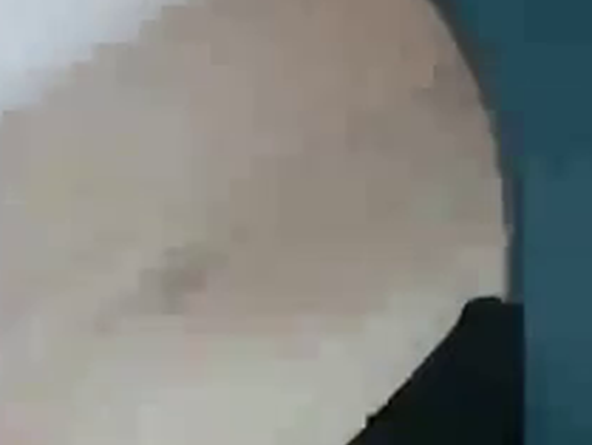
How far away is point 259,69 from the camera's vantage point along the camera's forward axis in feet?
0.733

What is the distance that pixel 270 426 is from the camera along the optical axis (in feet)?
0.615

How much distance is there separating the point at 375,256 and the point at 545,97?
0.095 meters

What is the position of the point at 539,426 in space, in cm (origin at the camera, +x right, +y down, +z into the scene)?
(2.4, 2.0, 8.7)

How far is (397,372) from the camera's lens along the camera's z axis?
0.591ft

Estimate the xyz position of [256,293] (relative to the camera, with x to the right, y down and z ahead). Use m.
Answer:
(-0.007, 0.015, 0.200)

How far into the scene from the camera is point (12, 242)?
230 mm

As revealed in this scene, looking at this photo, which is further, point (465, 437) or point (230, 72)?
point (230, 72)

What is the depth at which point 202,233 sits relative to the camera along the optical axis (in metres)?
0.211

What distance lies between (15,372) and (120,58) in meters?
0.079

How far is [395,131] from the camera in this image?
20.2 centimetres

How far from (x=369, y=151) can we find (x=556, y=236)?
11.1 cm

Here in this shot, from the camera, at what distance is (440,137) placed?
0.646 ft

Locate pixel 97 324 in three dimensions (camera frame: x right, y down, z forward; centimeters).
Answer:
(-4.1, 2.2, 21.2)

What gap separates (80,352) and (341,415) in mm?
62

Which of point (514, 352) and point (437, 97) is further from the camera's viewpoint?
point (437, 97)

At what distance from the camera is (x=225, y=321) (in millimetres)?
200

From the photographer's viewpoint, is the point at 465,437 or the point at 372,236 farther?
the point at 372,236

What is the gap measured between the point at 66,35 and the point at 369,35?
82mm

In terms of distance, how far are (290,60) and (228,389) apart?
3.05 inches

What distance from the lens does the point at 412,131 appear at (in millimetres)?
200
